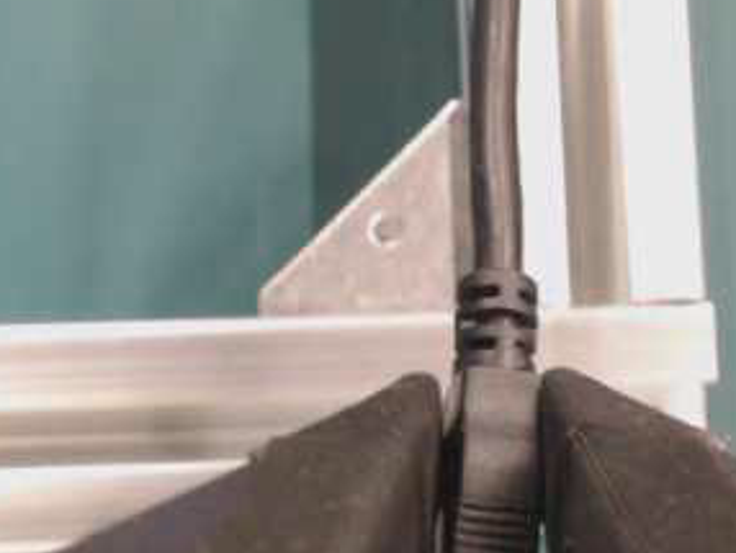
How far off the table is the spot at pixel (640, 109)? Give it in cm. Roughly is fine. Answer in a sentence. Its height is 3 cm.
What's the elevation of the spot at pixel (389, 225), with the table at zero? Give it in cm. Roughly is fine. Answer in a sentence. It's 2 cm up.
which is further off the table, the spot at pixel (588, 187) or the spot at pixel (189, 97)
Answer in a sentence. It's the spot at pixel (588, 187).
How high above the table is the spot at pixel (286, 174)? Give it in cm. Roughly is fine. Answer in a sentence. It's 0 cm up.
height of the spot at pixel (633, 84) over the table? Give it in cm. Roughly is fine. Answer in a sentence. Its height is 3 cm.
